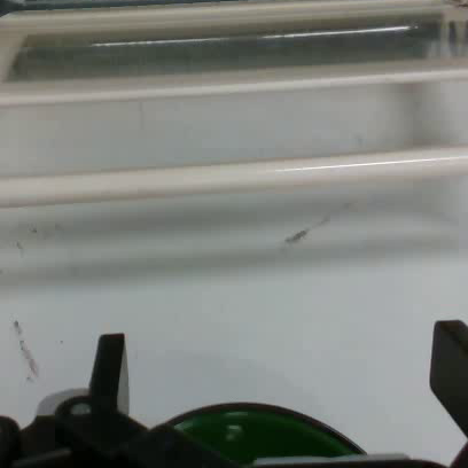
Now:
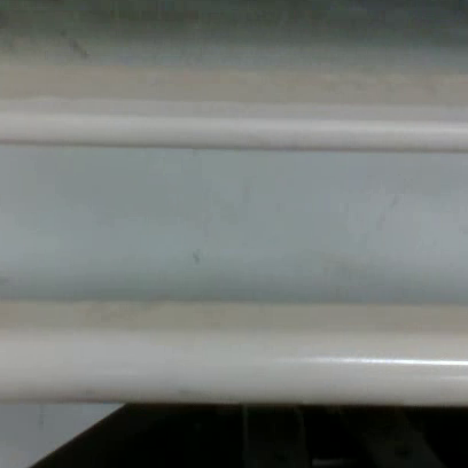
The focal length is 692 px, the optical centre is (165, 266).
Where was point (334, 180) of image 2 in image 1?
[224, 145]
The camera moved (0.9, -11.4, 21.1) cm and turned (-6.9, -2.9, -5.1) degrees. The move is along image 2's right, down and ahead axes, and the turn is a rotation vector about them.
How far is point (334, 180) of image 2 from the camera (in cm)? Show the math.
In image 1: (224, 145)
Lens distortion: small
Without the rotation = (224, 145) rotated by (6.9, 2.9, 5.1) degrees = (276, 64)
Parallax in y = 64 - 180 = -116 px
Pixels from centre = 64 - 266 = -202 px
Depth = (focal length * move down - pixels from centre * move ahead) / parallax = (692 * (-11.4) - (-202) * 21.1) / (-116) = (-7888.8 - (-4262.2)) / (-116) = -3626.6 / (-116) = 31.3 cm
